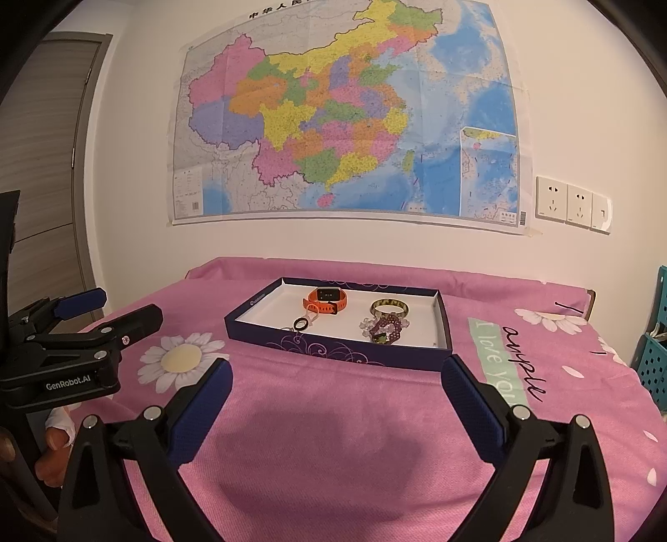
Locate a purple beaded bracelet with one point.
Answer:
(385,327)

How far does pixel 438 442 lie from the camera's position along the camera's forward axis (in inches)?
6.96

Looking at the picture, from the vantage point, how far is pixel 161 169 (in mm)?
616

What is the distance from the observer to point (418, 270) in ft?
1.65

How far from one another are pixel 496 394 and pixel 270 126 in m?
0.62

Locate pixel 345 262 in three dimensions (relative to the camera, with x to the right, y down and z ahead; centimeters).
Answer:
(2.3, -5.6, 55.0)

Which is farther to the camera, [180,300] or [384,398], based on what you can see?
[180,300]

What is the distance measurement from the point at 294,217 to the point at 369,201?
0.17 m

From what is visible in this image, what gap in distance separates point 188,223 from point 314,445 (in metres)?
0.70

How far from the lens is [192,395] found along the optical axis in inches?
2.85

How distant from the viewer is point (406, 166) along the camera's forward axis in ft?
1.48

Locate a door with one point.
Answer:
(42, 166)

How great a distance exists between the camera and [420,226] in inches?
19.06

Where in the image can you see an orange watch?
[326, 300]

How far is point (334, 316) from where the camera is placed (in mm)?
403

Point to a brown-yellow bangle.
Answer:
(388, 307)

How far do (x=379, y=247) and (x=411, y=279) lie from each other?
95mm

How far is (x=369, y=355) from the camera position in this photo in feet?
0.93

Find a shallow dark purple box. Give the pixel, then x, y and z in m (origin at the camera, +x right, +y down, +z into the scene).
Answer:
(333, 349), at (-0.002, 0.072, 0.295)

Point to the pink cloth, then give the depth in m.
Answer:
(354,437), 0.192 m

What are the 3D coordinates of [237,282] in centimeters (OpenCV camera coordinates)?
(-22.2, -1.4, 55.6)

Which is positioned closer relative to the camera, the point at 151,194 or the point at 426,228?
the point at 426,228
